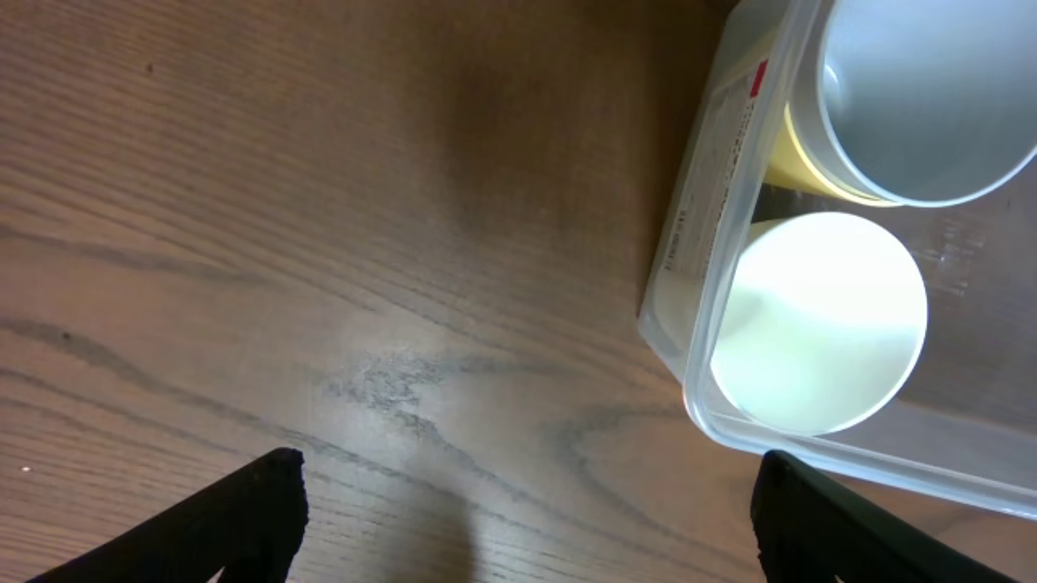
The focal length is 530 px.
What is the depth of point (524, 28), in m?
0.23
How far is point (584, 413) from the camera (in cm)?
26.5
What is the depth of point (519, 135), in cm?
24.2
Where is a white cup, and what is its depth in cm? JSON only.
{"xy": [822, 329], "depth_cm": 19.7}
